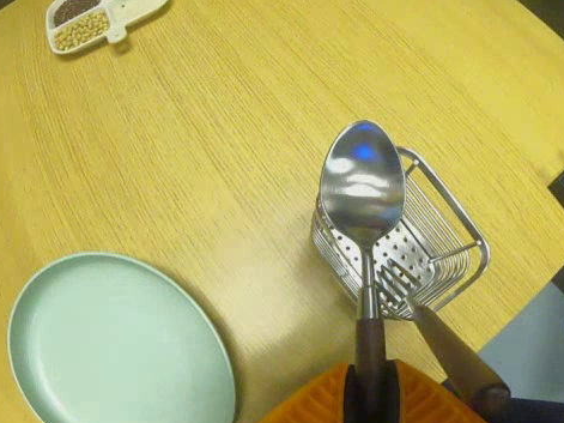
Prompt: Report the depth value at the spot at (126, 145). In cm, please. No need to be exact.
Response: Roughly 34 centimetres from the viewpoint.

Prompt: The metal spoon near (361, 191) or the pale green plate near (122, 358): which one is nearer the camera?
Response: Going with the metal spoon.

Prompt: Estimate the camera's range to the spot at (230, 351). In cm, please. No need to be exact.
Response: It's about 28 centimetres away.

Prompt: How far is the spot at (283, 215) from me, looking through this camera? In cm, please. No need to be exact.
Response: Roughly 32 centimetres from the viewpoint.

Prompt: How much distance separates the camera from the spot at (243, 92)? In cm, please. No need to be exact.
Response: 36 centimetres from the camera.

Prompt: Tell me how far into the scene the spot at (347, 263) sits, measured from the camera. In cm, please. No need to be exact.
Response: It's 28 centimetres away.

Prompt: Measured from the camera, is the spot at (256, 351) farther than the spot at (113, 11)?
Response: no

